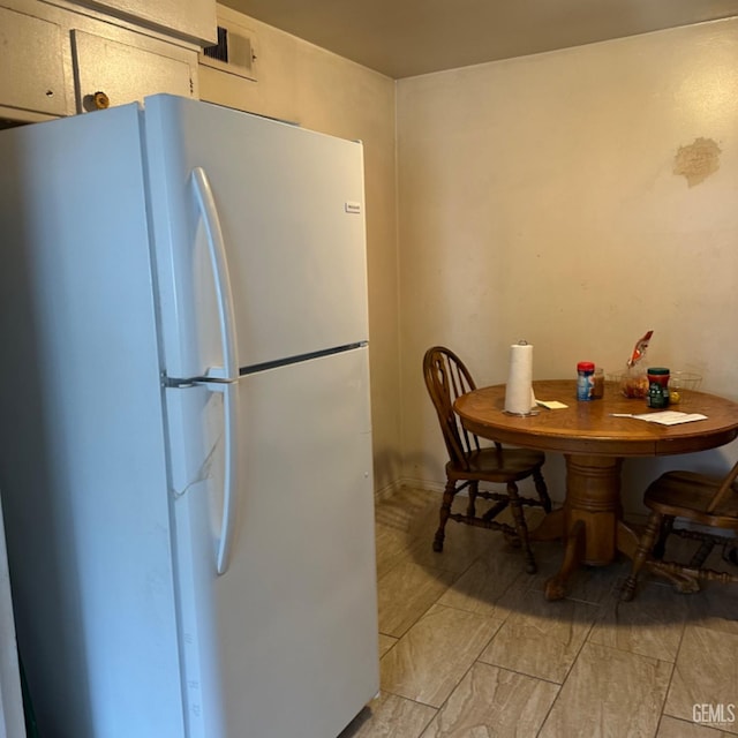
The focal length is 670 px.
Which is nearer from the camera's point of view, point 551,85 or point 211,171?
point 211,171

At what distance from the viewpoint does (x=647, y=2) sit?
269cm

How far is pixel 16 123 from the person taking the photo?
5.37 ft

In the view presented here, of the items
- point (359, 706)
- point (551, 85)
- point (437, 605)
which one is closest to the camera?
point (359, 706)

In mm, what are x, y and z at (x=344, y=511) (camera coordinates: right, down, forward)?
(-68, 389, 1831)

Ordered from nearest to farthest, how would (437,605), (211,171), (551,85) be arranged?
(211,171) < (437,605) < (551,85)

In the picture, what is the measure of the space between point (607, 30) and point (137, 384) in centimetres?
271

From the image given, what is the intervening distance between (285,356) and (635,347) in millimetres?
2110

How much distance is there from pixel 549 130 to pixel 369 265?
3.72 feet

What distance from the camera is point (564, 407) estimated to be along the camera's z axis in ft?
9.21

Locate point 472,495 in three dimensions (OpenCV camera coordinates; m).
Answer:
(0.50, 0.61, 3.22)

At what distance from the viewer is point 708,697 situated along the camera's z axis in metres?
2.06

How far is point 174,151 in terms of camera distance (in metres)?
1.29

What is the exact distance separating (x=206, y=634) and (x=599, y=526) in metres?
1.89

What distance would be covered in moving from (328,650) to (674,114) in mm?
2761

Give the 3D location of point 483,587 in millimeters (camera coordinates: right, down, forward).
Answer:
(476, 906, 2781)

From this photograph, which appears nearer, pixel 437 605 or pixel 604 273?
pixel 437 605

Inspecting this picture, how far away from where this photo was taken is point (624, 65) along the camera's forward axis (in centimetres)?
315

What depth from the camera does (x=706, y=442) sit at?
2.40m

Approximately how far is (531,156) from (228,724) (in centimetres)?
293

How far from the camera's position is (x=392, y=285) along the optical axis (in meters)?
3.84

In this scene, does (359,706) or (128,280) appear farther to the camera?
(359,706)

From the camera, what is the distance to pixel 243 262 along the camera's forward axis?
1.44 m
